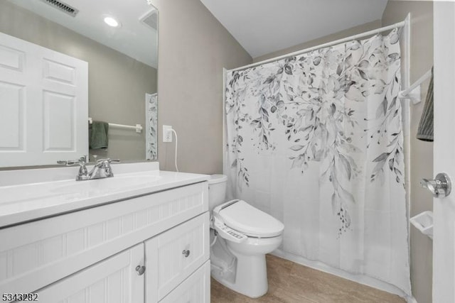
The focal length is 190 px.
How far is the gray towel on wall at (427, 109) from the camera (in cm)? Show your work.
Endpoints: (432, 67), (431, 141)
Real size ≈ 26.4 cm
Size in pixels = sqrt((432 - 431)^2 + (141 - 67)^2) = 74 px
Depth = focal length * real size / size in pixels = 190 * 26.4 / 74 = 67.8 cm
